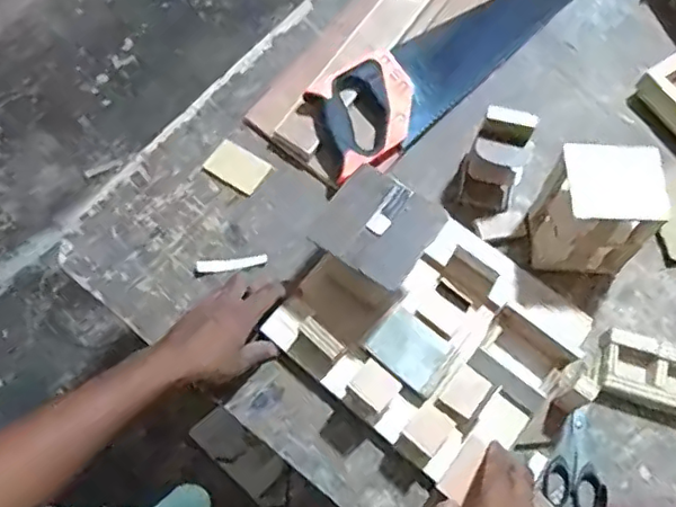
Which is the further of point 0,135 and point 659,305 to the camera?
point 0,135

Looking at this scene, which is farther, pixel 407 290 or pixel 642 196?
pixel 407 290

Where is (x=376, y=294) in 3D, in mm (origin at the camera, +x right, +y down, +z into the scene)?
(41, 44, 680)

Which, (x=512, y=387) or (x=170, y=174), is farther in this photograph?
(x=170, y=174)

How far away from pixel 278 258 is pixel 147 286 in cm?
14.8

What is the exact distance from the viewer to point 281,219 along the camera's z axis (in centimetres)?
73.9

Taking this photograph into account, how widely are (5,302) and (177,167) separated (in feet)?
3.573

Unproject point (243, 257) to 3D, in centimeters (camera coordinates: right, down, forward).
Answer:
(-10.6, 0.4, 72.7)

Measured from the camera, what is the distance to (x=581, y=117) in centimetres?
82.9

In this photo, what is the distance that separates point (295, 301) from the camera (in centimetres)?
69.6

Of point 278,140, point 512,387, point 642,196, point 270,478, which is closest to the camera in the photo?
point 642,196

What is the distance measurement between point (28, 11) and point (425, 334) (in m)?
1.819

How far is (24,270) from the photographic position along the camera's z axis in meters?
1.645

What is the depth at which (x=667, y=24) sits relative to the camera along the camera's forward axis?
0.887 meters

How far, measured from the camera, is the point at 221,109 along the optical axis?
0.801 metres

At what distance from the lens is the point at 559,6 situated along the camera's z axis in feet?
2.876

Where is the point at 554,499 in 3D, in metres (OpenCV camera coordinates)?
(0.219, 0.249, 0.645)

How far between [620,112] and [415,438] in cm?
51.1

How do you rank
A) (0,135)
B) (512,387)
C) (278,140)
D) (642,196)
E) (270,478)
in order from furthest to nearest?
(0,135)
(270,478)
(278,140)
(512,387)
(642,196)

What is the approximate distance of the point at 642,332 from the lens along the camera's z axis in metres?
0.704

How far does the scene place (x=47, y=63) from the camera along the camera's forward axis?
1852 millimetres

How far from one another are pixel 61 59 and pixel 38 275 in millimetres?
656

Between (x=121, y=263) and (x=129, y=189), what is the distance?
0.091 meters
